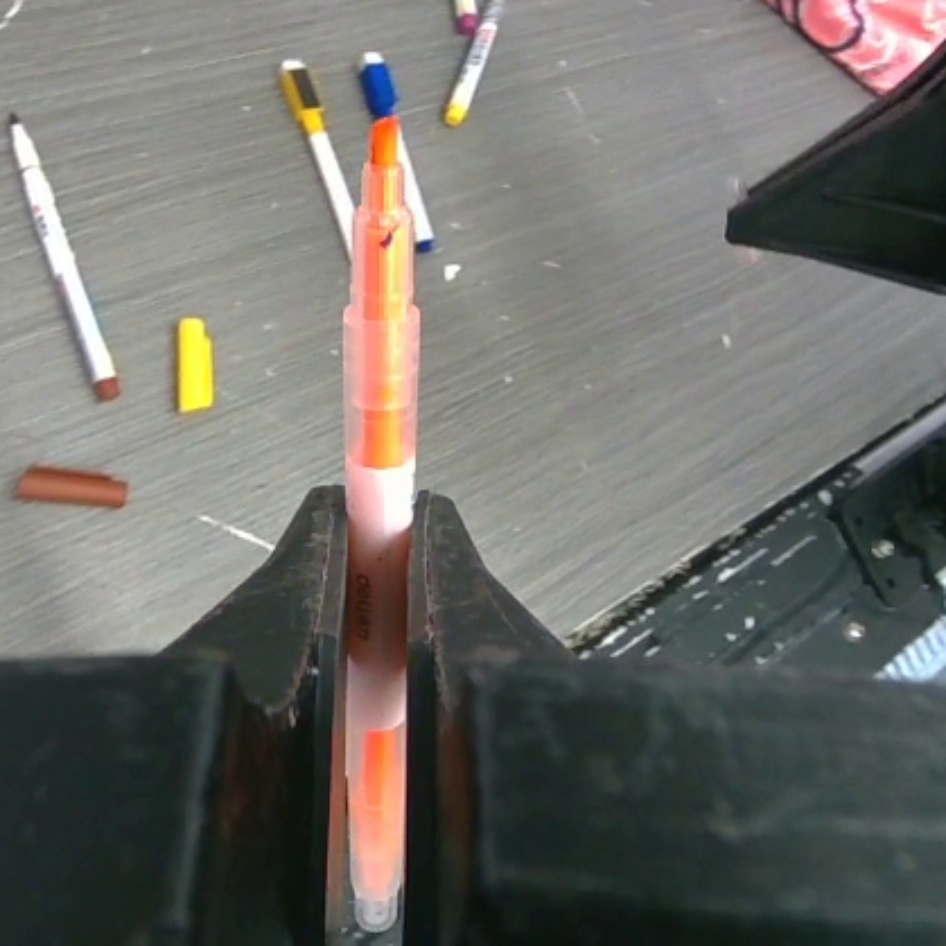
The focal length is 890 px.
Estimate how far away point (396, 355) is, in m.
0.115
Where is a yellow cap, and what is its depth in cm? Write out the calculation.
Pixel: (195, 348)
Opposite edges: (196, 319), (196, 409)
Apparent size = 409 - 319 = 90 px
True size ≈ 4.1 cm
Distance from the camera = focal length · true size / apparent size = 890 · 4.1 / 90 = 40.5 cm
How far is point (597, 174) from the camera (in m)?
0.520
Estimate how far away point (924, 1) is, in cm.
63.8
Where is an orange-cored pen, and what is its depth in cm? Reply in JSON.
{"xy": [380, 319], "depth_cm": 11.3}
